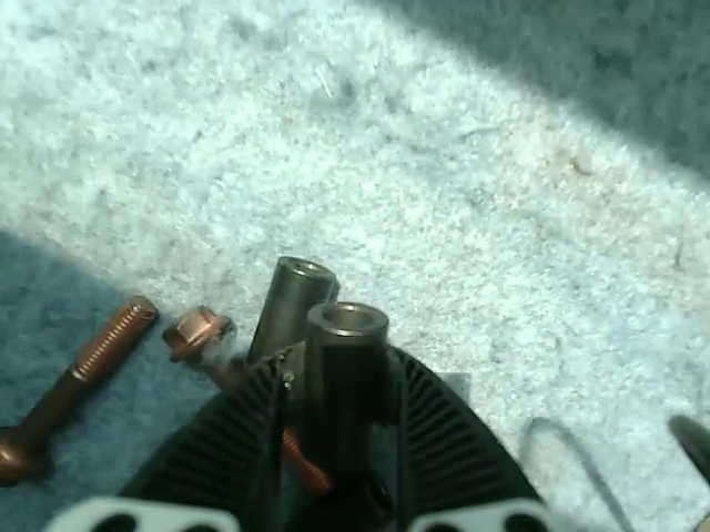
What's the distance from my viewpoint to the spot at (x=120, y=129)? Approximately 149 millimeters.
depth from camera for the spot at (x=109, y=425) Approximately 168 millimeters.
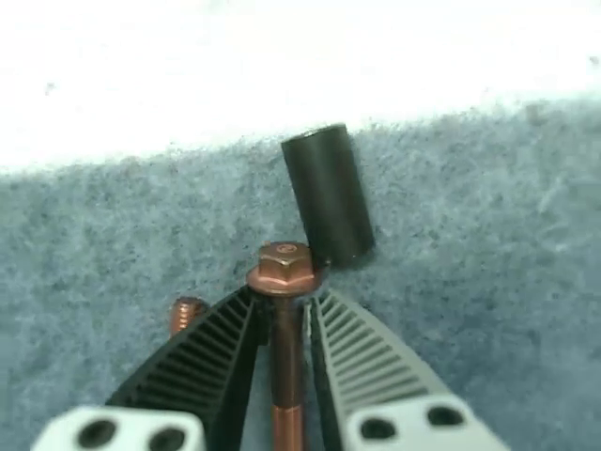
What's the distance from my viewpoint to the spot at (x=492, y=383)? Approximately 133 millimeters.
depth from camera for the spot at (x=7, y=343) Approximately 135 millimeters.
